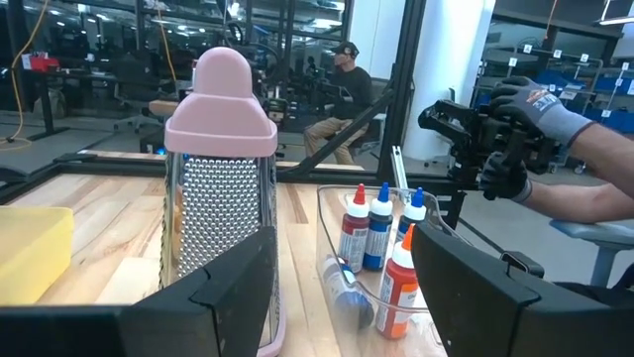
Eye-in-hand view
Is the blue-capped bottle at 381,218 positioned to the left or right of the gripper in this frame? right
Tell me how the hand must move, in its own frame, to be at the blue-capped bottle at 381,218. right: 7.2 cm, down: 13.5 cm, forward: 28.5 cm
